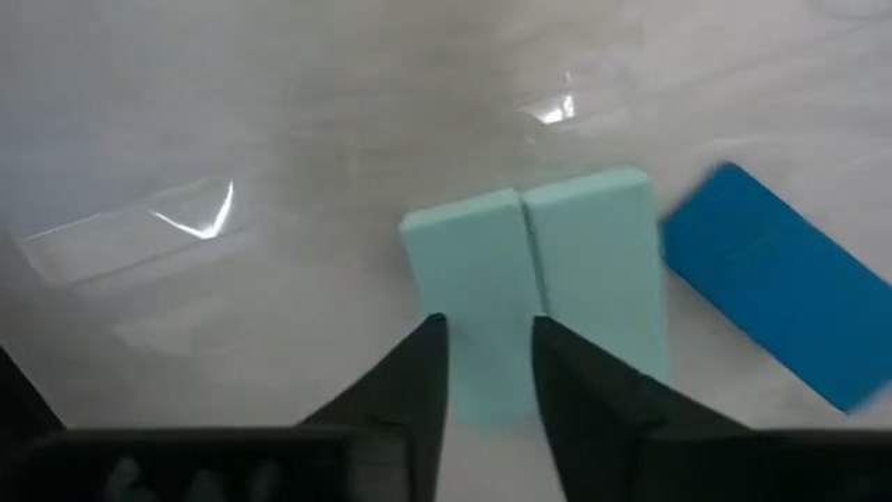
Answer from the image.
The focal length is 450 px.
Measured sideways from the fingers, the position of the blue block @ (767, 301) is 0.082m right.
